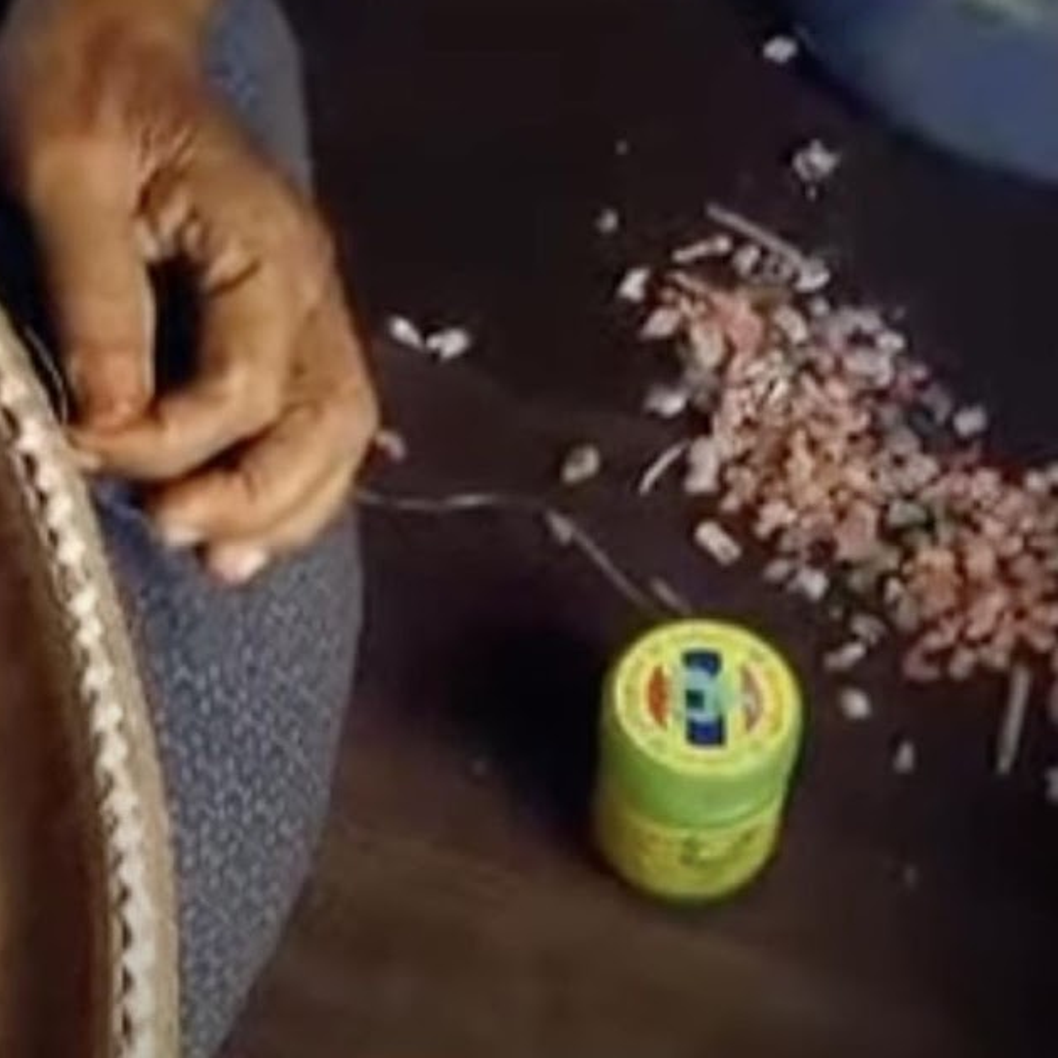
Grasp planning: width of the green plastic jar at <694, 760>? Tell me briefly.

Around 0.05 m across.

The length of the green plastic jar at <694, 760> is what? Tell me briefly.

0.07 m or so.

